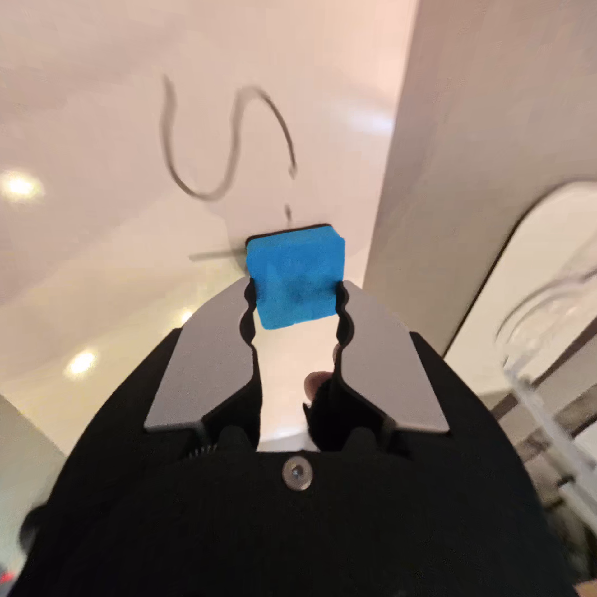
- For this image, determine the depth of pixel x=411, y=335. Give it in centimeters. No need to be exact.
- Its depth is about 9 cm.
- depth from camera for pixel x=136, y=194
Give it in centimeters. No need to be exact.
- Looks like 11 cm.
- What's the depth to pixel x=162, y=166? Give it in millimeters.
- Its depth is about 108 mm.
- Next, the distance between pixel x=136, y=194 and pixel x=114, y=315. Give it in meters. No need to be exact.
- ~0.07 m
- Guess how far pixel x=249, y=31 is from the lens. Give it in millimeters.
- Looks like 91 mm.
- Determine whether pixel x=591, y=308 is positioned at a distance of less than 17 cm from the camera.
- No
